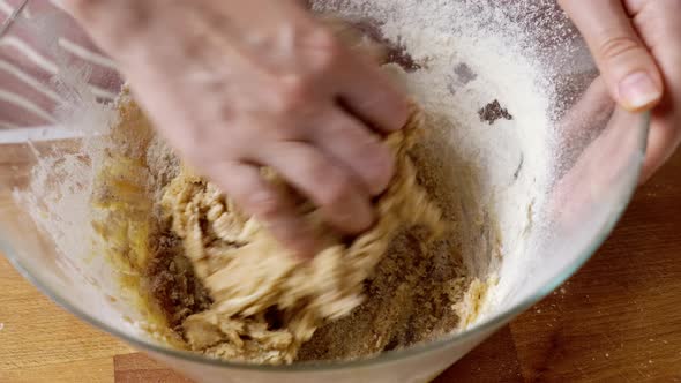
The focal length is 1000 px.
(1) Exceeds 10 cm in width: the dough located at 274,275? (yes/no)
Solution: Yes.
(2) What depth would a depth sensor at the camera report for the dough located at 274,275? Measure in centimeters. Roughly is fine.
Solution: I'd estimate 47 cm.
